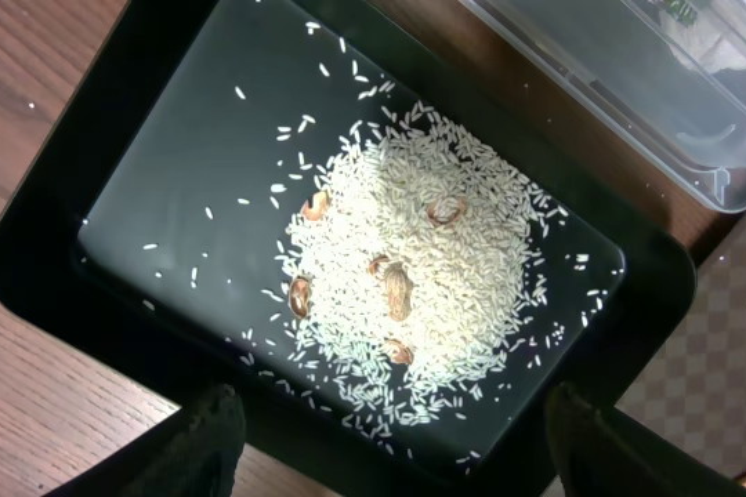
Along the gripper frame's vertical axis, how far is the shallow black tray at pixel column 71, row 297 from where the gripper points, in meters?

Down: 0.040 m

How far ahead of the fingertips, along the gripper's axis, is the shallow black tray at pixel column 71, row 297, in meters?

0.106 m

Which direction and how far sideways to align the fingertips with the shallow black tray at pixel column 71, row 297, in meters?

Left: 0.150 m

